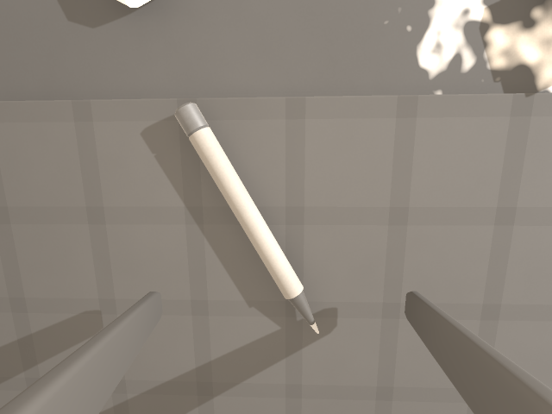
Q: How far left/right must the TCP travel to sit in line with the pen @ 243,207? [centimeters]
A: Maybe 1.6 centimeters to the left.
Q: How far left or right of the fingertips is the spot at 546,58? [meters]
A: 0.104 meters to the right, approximately.
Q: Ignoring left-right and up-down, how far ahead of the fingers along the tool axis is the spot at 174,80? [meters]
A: About 0.019 meters.
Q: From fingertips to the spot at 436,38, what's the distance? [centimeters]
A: About 12.2 centimeters straight-line.
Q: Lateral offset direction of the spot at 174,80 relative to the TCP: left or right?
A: The answer is left.
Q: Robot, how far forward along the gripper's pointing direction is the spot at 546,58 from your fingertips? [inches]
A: 0.6 inches from the fingertips.
